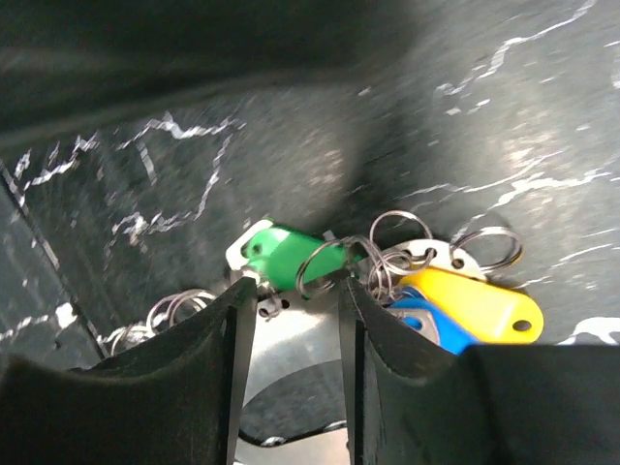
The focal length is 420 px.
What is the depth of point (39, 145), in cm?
18.2
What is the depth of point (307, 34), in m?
0.14
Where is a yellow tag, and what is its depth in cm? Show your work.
Position in the image: (495, 312)
Edge pixels: (423, 293), (541, 329)
Span in pixels = √((541 − 423)² + (329 − 293)²) = 123 px
Real span ≈ 4.1 cm
Depth = focal length × real span / span in pixels = 420 × 4.1 / 123 = 14.0 cm
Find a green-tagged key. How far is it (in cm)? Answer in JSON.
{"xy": [272, 249], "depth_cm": 16.1}
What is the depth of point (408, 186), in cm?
14.5
